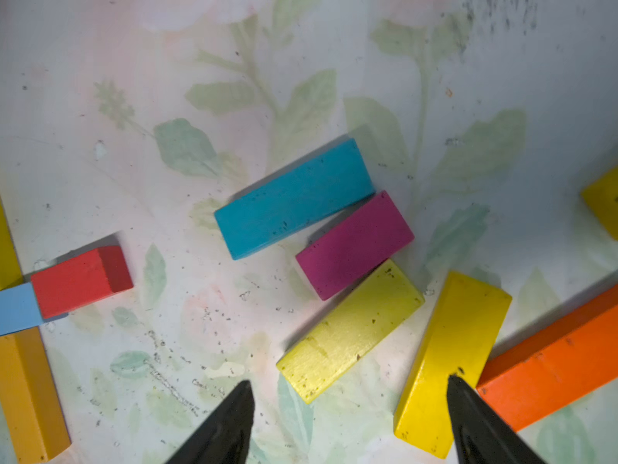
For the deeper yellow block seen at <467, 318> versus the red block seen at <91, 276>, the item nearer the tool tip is the deeper yellow block.
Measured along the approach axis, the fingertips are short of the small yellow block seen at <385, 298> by 4.8 cm.
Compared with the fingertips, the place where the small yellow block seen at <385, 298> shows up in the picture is higher.
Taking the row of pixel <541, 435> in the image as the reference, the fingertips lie above it.
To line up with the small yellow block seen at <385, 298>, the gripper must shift right.
